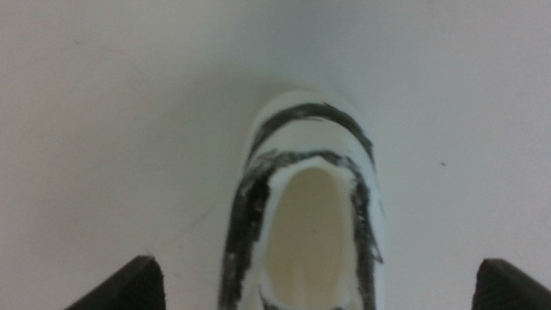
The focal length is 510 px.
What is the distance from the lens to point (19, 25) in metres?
0.188

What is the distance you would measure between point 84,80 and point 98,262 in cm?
6.9

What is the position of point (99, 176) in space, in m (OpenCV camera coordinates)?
(-0.066, 0.008, 0.193)

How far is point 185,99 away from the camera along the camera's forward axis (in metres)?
0.189

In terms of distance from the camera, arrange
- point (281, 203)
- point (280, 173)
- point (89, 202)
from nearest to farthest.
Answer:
point (280, 173), point (281, 203), point (89, 202)

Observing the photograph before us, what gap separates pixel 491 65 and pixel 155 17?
0.121 meters

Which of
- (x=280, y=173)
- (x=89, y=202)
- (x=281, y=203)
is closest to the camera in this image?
(x=280, y=173)

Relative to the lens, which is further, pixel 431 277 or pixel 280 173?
pixel 431 277

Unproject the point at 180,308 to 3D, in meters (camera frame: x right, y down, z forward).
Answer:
(-0.037, 0.059, 0.198)

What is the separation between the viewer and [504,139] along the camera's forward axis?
18.5cm

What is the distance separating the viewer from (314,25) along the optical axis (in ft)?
0.606

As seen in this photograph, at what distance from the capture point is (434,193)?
18.8cm

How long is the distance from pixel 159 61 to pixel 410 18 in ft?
0.300

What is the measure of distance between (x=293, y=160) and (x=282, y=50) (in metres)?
0.065

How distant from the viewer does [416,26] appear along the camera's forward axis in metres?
0.183

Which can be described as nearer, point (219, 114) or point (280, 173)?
point (280, 173)

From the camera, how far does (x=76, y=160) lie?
0.633 ft

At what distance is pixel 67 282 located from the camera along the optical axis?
19.8cm

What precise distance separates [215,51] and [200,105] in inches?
0.79

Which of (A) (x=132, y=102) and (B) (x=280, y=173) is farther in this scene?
(A) (x=132, y=102)

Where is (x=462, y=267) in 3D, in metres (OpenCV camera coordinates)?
(0.070, 0.042, 0.191)

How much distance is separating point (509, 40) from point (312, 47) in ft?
0.227

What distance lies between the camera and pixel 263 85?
187 millimetres
